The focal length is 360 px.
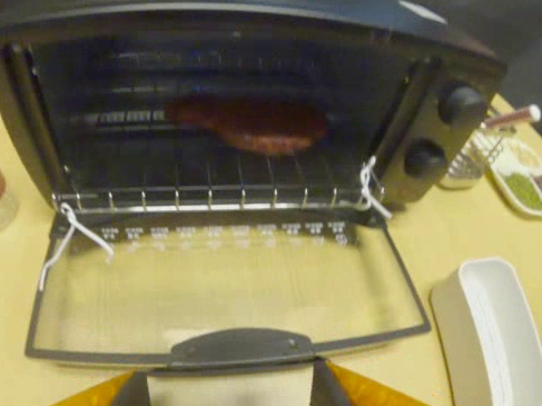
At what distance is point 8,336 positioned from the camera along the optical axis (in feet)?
0.671

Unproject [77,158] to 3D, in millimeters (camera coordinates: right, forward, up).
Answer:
(-154, 254, 43)

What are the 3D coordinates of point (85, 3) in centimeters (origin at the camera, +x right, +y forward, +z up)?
(-9.6, 14.7, 12.7)

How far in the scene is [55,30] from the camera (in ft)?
0.471

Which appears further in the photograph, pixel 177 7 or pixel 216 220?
pixel 216 220

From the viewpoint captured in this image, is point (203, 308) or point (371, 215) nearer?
point (203, 308)

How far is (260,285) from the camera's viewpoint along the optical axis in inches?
10.98

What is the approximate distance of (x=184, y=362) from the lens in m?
0.199

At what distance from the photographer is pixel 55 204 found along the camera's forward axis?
0.812ft

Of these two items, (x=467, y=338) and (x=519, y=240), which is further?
(x=519, y=240)

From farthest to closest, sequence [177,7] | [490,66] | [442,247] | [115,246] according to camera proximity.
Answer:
1. [442,247]
2. [115,246]
3. [490,66]
4. [177,7]

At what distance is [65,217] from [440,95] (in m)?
0.310

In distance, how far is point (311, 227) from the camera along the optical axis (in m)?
0.328

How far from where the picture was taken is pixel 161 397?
20.6 centimetres

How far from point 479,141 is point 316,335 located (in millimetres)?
300

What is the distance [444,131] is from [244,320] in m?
0.231

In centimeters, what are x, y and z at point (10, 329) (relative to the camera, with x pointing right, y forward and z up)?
(-20.3, 20.9, -11.5)

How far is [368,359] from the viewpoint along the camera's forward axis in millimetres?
254

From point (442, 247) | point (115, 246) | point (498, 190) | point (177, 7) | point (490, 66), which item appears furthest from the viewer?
point (498, 190)

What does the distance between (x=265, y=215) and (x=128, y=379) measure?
0.211m

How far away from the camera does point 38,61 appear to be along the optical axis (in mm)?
165

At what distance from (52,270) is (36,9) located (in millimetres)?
226

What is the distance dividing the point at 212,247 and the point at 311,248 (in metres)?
0.087
